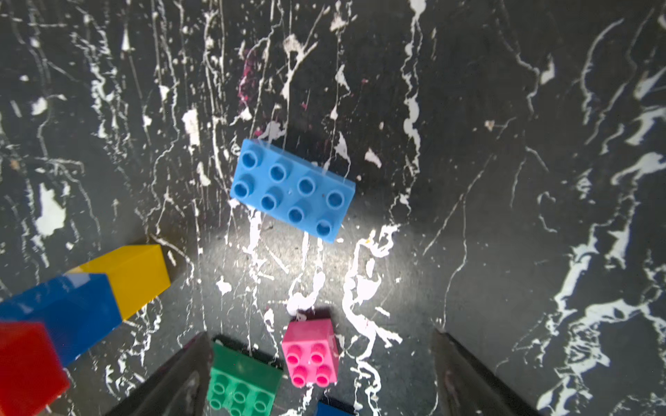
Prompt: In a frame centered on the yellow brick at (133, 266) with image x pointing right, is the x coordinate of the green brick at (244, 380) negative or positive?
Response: Positive

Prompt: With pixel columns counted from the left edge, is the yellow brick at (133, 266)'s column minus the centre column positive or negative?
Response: Negative

